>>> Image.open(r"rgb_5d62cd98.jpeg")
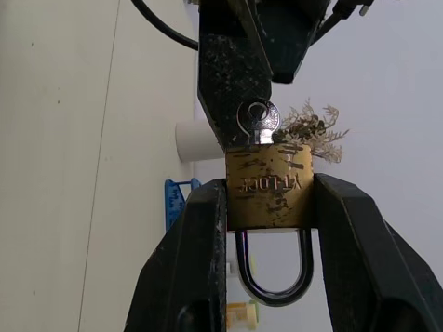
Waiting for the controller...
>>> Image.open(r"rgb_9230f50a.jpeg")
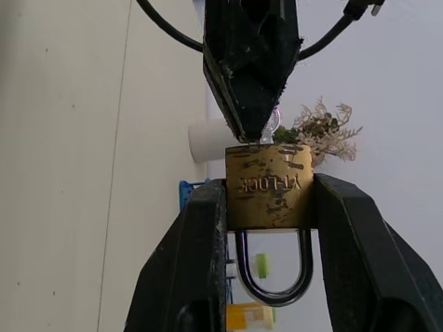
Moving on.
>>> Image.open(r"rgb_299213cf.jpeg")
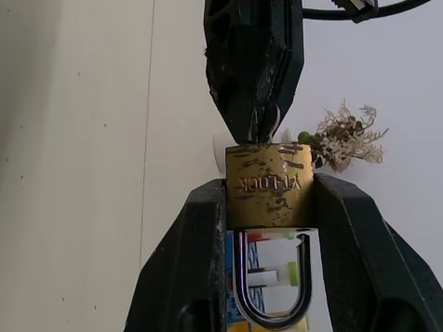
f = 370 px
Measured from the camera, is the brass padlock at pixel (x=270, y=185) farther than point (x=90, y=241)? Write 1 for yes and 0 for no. 0
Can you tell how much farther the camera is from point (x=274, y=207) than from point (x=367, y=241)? approximately 0.028 m
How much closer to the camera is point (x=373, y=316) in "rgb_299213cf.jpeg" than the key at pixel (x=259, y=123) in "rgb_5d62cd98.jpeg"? 0.052 m
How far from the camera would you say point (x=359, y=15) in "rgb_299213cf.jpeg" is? approximately 0.158 m
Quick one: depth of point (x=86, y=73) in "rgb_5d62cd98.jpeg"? approximately 0.333 m
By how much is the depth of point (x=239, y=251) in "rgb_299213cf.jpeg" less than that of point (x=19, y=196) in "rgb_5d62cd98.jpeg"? 0.141 m
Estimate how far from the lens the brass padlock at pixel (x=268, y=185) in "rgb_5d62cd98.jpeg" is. approximately 0.096 m
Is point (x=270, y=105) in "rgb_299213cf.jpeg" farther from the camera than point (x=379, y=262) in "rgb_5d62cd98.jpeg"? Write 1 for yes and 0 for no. 1
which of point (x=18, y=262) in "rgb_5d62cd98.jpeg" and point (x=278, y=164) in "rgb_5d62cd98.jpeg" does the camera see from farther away point (x=18, y=262) in "rgb_5d62cd98.jpeg"
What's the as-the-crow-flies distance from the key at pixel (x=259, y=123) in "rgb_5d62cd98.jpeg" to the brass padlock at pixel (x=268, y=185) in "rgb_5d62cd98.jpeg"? approximately 0.025 m
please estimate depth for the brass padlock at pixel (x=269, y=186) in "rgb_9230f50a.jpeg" approximately 0.097 m
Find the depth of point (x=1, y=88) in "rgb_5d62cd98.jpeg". approximately 0.228 m
